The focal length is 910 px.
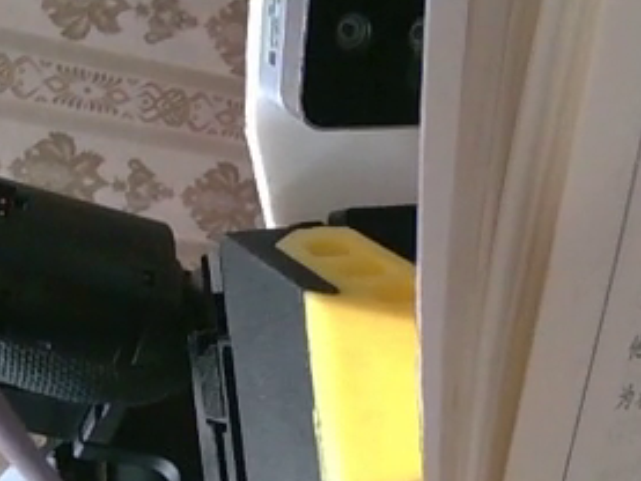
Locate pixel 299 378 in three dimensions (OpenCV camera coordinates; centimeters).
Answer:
(-0.3, 2.2, 14.2)

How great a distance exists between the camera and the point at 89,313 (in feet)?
0.77

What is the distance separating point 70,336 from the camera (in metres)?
0.23

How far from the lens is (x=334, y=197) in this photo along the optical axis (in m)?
0.21

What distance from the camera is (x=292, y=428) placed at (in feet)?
0.48

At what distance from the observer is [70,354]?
23.3 centimetres

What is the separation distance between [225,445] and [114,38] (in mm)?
624

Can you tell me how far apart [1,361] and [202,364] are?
6.0 cm

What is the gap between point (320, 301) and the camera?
0.445 ft

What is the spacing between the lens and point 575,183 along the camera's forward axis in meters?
0.10

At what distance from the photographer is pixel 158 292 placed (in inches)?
9.59

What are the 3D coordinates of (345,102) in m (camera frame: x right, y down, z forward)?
(0.006, -0.029, 0.195)

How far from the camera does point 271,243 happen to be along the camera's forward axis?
6.36 inches

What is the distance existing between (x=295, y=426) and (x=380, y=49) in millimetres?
89

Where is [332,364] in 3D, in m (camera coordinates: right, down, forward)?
(0.002, 0.019, 0.135)
